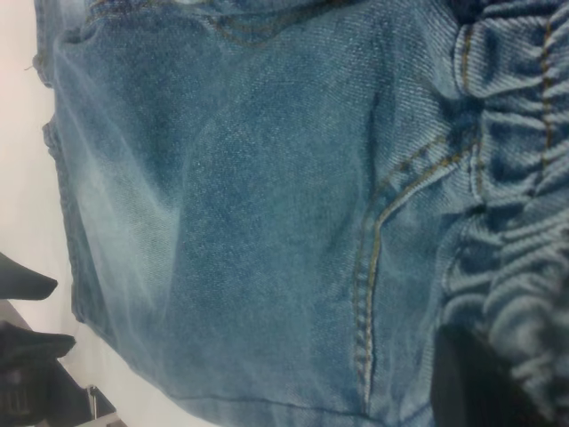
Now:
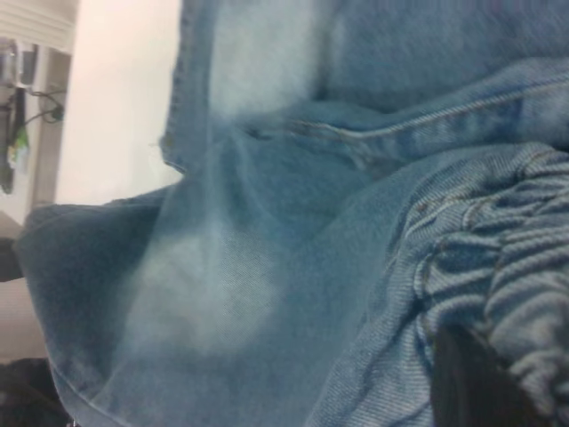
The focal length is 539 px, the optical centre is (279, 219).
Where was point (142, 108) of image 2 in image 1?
[17, 29]
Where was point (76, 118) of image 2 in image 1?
out of view
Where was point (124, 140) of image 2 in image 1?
[12, 73]
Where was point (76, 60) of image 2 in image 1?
out of view
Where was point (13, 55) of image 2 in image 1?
out of view
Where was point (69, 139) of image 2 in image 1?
out of view
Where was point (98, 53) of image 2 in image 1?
out of view
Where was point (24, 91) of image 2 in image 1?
out of view
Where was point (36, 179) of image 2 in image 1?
out of view
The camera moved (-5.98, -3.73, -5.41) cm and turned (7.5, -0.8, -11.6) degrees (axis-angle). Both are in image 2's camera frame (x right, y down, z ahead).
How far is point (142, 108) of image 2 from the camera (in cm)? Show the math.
Match in image 1: (17, 29)
Lens distortion: small
Without the rotation = (17, 29) rotated by (-7.5, 0.8, 11.6) degrees = (71, 61)
Parallax in x = 71 − 142 = -71 px
Pixels from centre = 71 − 279 = -208 px
Depth = (focal length × move right − pixels from centre × move ahead) / parallax = (539 × (-5.98) − (-208) × (-5.41)) / (-71) = (-3223.22 − 1125.28) / (-71) = -4348.5 / (-71) = 61.2 cm
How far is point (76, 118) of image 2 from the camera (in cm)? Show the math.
Match in image 1: out of view, so can't triangulate
Estimated depth ≈ 83.6 cm
